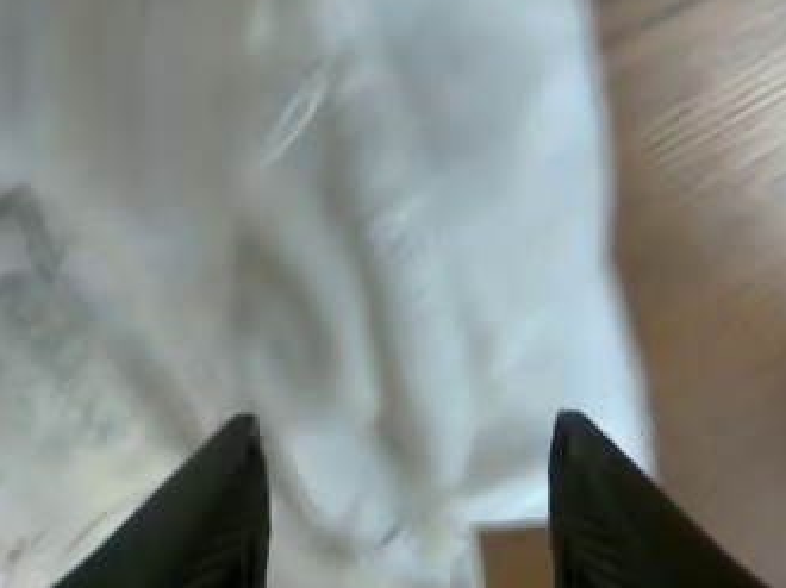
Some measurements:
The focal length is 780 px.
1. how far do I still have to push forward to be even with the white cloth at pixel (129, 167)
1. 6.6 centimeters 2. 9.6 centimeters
1. 6.6 centimeters
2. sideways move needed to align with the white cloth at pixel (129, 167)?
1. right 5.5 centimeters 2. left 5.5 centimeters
2. left 5.5 centimeters
